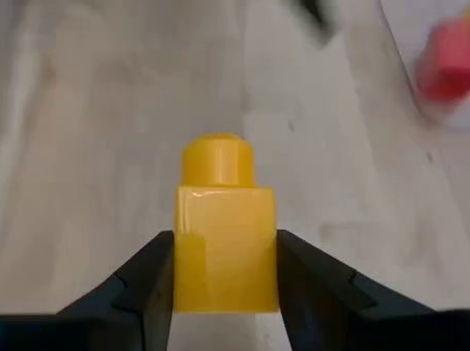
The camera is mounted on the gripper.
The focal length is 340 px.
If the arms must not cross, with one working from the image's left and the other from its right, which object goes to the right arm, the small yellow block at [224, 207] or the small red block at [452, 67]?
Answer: the small red block
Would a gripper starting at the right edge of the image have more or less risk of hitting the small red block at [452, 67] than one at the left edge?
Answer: more
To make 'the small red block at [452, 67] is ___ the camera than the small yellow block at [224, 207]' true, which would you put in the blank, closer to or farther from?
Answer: farther from
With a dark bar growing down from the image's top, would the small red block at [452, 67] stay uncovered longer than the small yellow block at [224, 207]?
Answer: no
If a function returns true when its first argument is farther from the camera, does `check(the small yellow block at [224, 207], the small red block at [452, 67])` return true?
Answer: no
